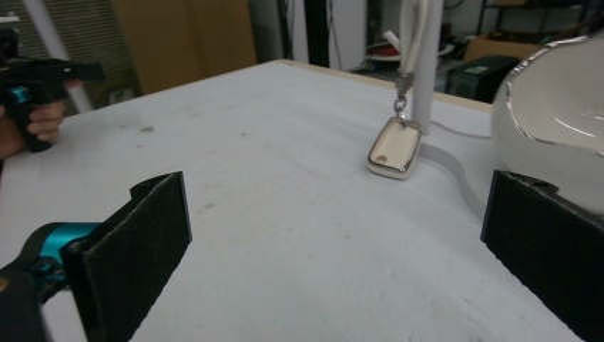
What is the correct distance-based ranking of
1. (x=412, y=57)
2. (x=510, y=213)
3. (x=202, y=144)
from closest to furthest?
(x=510, y=213) < (x=412, y=57) < (x=202, y=144)

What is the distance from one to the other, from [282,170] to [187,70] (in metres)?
1.829

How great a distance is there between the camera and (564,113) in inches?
9.75

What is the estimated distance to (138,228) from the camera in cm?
6.7

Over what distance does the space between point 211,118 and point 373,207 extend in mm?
301

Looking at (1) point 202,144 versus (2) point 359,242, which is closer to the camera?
(2) point 359,242

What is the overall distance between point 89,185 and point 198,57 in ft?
5.768

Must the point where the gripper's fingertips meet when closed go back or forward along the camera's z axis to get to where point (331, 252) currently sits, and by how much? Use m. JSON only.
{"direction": "forward", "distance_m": 0.104}

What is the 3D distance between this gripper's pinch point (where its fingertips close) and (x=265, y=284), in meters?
0.114

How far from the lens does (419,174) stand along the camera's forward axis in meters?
0.285

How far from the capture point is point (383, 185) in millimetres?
276

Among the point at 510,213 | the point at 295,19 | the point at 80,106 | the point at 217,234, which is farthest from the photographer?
the point at 80,106

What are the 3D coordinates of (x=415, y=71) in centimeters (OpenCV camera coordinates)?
(10.8, -9.4, 29.4)

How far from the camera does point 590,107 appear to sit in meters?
0.240

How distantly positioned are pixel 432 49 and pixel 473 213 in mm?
151

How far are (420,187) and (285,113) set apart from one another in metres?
0.239

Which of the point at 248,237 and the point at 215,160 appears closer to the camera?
the point at 248,237

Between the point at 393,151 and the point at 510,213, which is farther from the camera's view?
the point at 393,151

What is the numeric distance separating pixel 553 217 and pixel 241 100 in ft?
1.608

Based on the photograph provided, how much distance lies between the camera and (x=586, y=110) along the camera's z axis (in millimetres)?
242

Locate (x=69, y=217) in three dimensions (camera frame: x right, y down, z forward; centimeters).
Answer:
(-21.4, 4.3, 28.4)

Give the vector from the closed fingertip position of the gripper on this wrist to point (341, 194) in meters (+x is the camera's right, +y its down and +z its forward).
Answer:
(0.026, 0.014, 0.160)

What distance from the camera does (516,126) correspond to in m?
0.199

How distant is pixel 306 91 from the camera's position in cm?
52.0

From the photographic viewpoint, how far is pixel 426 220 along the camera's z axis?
0.768 ft

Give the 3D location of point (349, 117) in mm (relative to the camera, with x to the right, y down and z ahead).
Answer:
(64, -70, 411)

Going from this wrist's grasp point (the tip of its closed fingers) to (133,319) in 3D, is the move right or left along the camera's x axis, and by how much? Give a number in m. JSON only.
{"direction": "left", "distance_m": 0.044}
